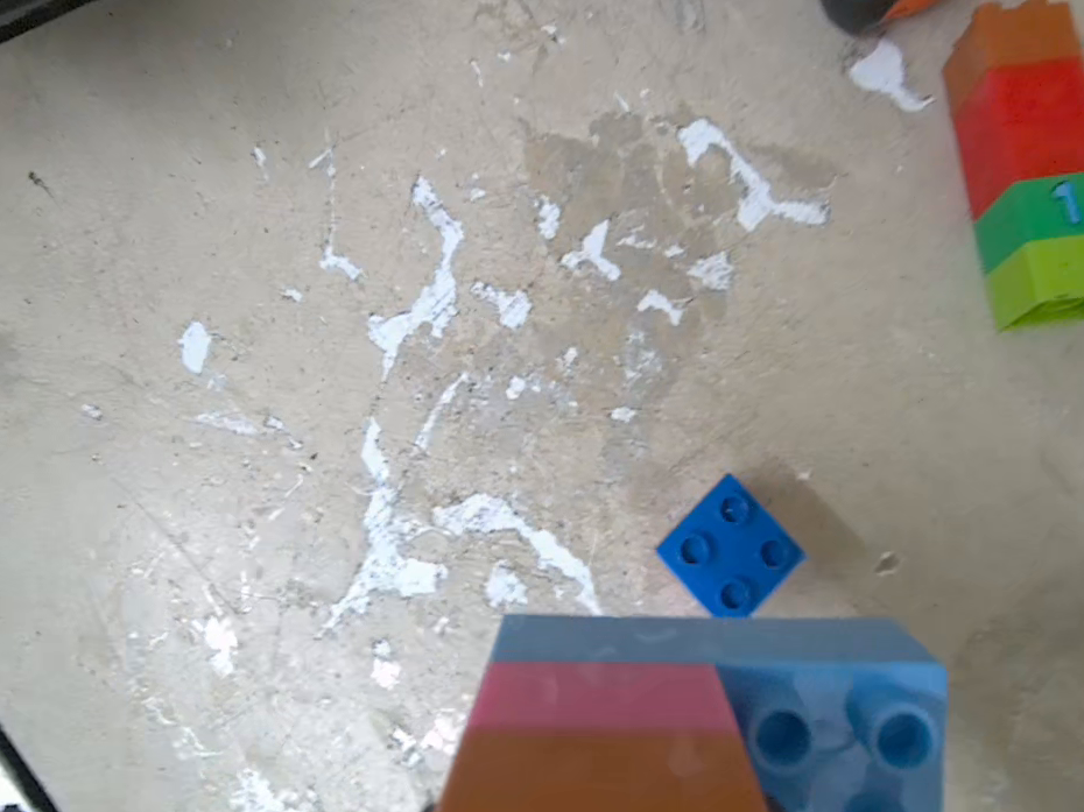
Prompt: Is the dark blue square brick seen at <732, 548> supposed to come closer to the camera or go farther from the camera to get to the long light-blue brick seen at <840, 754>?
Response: closer

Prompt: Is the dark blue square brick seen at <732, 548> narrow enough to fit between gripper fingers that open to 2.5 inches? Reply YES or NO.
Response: YES

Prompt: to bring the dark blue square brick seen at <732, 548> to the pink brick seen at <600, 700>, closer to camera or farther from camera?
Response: closer

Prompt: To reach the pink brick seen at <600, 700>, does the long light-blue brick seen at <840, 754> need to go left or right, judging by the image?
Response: left

